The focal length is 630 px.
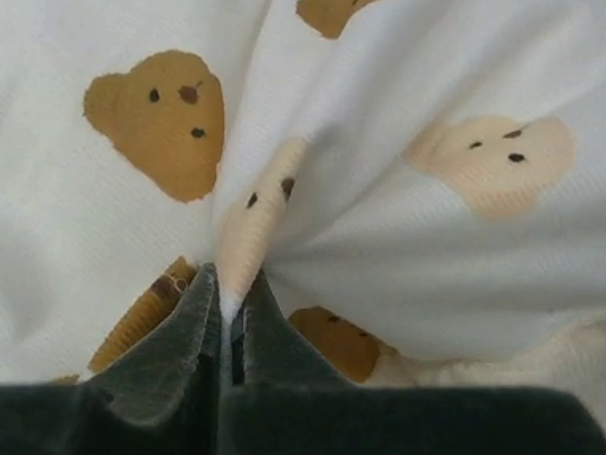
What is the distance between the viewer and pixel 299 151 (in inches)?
5.33

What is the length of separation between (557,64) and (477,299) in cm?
6.2

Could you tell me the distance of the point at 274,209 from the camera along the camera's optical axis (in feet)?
0.429

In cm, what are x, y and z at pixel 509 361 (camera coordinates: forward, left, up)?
(16.1, -5.1, -3.3)

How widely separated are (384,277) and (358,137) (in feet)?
0.112

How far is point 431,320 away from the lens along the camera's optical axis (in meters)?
0.158

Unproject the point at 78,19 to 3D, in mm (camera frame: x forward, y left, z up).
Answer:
(158, 59, 54)

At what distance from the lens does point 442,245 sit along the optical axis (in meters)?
0.145

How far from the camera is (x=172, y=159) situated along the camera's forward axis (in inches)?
5.94

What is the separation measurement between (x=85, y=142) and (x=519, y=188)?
0.338 ft

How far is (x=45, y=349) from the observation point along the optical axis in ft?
0.467

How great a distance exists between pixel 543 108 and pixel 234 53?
7.8 cm

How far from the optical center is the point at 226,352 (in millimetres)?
94

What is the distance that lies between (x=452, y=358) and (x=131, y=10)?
0.406 ft

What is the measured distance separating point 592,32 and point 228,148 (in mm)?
96

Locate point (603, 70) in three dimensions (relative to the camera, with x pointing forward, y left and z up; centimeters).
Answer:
(15.5, -7.4, 3.8)

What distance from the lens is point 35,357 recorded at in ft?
0.465

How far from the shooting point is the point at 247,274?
0.127 metres
